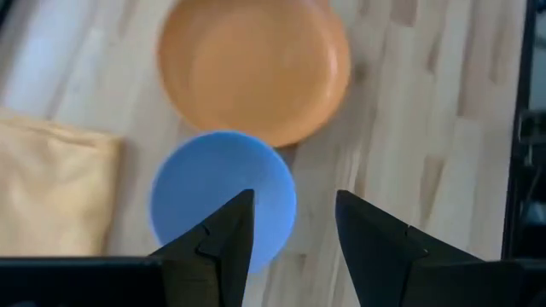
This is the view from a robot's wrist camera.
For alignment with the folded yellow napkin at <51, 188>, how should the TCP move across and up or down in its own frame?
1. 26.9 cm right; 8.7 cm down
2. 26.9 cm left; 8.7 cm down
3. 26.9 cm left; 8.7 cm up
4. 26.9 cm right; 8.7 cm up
2
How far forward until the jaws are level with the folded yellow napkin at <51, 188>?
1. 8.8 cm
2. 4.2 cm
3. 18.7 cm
3
